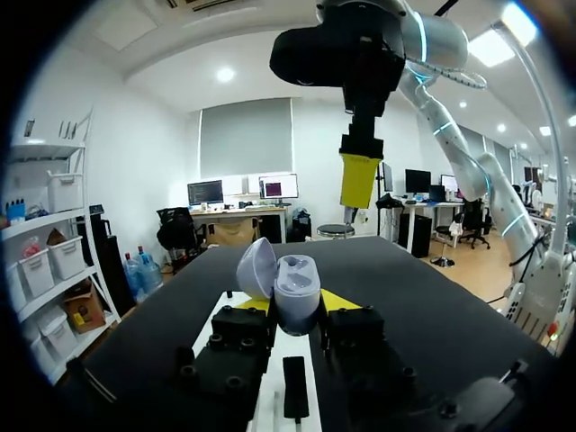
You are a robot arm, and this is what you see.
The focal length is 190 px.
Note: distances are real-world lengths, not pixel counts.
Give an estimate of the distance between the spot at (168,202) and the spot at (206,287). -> It comes to 263.0 cm.
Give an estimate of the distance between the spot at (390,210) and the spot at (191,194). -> It comes to 304.3 cm.
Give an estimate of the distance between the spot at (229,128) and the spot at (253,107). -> It comes to 52.2 cm.
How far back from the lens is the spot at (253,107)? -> Looks like 264.7 cm.
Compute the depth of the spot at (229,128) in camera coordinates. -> Approximately 269.1 cm.
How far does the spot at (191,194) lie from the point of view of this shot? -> The spot at (191,194) sits about 260.1 cm away.
